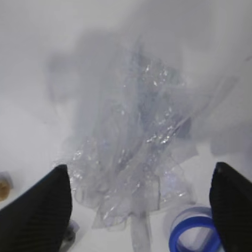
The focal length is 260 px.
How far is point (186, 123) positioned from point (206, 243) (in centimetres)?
7.2

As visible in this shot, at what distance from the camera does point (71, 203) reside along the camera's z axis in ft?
0.403

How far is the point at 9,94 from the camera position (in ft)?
0.500

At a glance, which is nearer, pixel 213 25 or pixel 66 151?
pixel 213 25

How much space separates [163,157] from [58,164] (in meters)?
0.062

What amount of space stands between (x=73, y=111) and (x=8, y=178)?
6.1cm

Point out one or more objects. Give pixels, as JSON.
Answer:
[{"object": "crumpled clear plastic sheet", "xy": [135, 142]}]

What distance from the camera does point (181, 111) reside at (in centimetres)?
13.9

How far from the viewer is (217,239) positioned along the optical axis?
150mm

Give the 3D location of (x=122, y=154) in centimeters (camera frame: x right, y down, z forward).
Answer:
(-0.2, 1.6, 15.2)

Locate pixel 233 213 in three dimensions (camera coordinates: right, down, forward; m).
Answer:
(0.039, 0.032, 0.095)

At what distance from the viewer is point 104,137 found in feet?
0.493

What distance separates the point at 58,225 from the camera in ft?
0.350

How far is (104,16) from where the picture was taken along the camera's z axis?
133 millimetres

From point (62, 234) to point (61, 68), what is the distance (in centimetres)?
8.2

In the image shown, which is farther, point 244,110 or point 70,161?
point 70,161

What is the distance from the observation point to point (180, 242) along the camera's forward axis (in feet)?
0.525
